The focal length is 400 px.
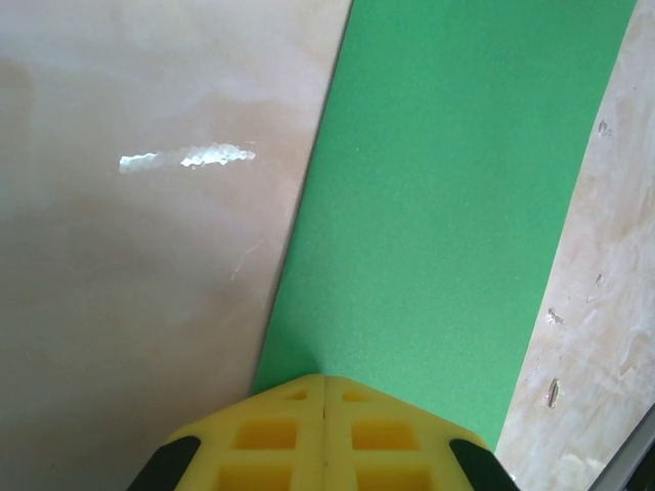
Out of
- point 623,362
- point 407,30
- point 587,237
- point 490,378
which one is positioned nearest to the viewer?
point 407,30

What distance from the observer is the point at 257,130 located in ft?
0.24

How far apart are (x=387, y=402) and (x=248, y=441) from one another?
0.03 meters

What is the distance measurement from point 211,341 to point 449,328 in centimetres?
7.5

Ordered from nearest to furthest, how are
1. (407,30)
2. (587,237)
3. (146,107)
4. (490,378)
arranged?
1. (146,107)
2. (407,30)
3. (490,378)
4. (587,237)

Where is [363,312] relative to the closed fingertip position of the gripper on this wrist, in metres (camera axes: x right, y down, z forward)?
(0.010, -0.019, 0.005)

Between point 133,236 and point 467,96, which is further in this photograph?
point 467,96

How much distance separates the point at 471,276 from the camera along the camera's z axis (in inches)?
4.83

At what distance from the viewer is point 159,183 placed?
65 millimetres

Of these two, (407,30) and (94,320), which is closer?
(94,320)

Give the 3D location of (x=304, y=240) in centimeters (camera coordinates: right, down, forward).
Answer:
(-0.3, -0.2, 8.4)

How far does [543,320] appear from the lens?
0.16 metres

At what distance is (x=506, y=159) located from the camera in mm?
123

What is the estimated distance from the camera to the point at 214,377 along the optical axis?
3.09 inches

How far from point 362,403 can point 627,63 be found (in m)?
0.18

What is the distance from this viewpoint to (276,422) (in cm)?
7.2

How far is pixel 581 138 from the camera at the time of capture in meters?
0.15

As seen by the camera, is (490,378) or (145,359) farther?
(490,378)

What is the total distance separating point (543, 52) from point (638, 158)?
0.10 meters

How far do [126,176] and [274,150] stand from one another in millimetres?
27

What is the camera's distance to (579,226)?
0.537ft

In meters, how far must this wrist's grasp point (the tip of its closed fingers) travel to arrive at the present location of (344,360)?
0.009

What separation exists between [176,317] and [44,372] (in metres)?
0.02

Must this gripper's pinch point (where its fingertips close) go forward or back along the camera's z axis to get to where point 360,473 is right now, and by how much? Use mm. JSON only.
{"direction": "back", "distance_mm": 36}

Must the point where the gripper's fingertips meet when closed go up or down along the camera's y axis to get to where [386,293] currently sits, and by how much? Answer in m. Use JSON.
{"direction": "up", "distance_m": 0.023}

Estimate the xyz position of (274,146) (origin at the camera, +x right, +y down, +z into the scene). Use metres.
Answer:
(-0.009, -0.019, 0.076)

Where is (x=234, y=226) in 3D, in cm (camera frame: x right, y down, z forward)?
(-1.6, -0.4, 7.5)
